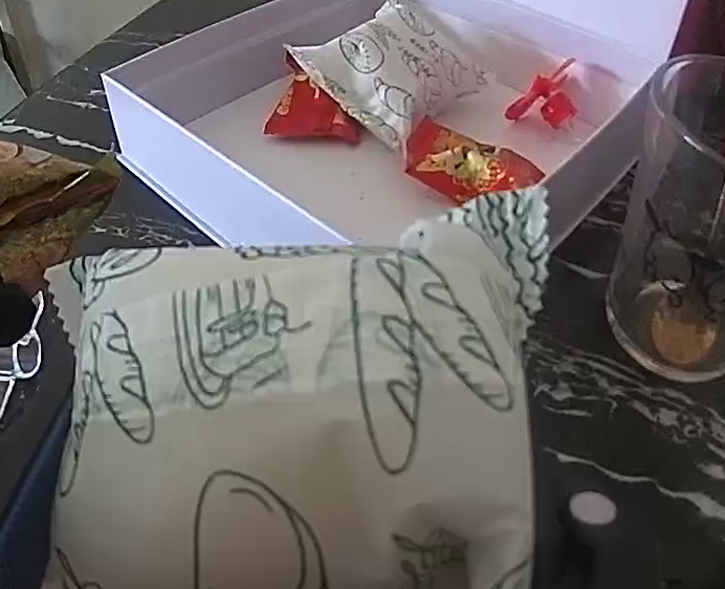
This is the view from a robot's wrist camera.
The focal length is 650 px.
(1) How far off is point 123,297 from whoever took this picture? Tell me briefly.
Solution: Relative to the camera, point 123,297 sits at a depth of 0.099 m.
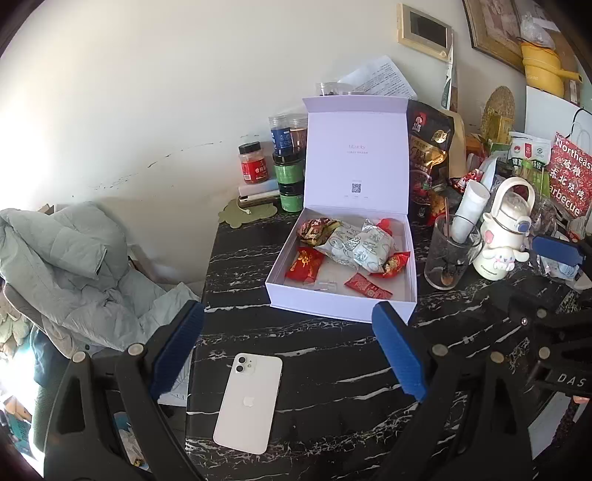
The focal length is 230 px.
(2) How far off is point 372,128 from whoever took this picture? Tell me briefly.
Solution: Relative to the camera, point 372,128 sits at a depth of 0.424 m.
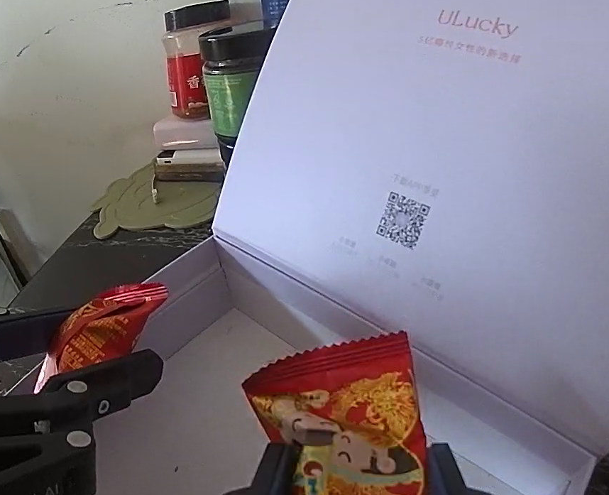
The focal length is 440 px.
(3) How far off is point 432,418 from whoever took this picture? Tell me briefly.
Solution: Relative to the camera, point 432,418 sits at a depth of 0.178 m.
